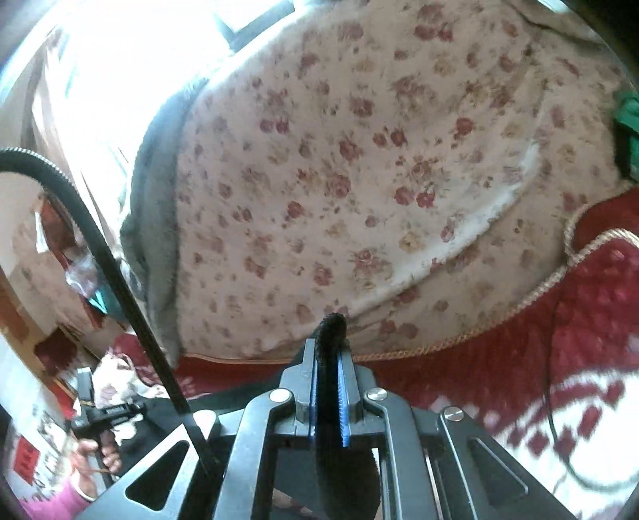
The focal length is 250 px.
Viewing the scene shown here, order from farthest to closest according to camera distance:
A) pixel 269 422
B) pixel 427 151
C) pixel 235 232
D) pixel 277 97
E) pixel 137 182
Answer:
pixel 137 182 → pixel 235 232 → pixel 277 97 → pixel 427 151 → pixel 269 422

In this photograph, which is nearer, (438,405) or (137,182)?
(438,405)

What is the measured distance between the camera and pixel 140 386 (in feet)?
1.907

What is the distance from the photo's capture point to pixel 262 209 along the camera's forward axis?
37.2 cm

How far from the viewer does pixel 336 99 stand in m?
0.256

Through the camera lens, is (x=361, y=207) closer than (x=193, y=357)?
Yes

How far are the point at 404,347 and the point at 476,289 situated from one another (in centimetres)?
11.7

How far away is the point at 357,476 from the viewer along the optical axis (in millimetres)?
89

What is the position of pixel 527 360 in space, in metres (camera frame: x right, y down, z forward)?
(0.193, 0.071, 0.162)

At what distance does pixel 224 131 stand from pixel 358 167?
0.246m

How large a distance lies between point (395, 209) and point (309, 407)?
25.3 centimetres

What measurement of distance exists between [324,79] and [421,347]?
0.375 meters

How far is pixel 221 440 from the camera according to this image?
6.5 cm

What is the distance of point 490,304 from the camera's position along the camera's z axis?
0.742 feet

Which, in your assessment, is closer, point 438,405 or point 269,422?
point 269,422

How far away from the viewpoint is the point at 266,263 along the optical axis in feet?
1.249

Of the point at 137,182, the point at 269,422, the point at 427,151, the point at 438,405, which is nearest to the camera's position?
the point at 269,422

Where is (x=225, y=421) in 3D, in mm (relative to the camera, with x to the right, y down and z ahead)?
(-34, 48, 72)

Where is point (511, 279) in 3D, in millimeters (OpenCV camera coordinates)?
(204, -4, 206)

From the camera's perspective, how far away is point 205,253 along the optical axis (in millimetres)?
462

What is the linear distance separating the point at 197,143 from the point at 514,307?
1.827ft

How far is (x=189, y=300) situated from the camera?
51.8 cm

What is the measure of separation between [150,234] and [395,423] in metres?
0.666
